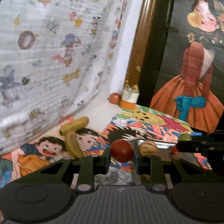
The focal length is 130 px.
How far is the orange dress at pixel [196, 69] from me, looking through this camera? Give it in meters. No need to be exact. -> 0.73
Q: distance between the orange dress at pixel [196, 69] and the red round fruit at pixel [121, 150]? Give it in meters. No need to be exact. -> 0.90
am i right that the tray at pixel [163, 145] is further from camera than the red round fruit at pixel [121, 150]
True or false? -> true
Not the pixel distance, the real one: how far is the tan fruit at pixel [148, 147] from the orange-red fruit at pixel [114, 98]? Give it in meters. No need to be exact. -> 0.43
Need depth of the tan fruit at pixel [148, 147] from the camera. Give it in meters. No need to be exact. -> 0.29
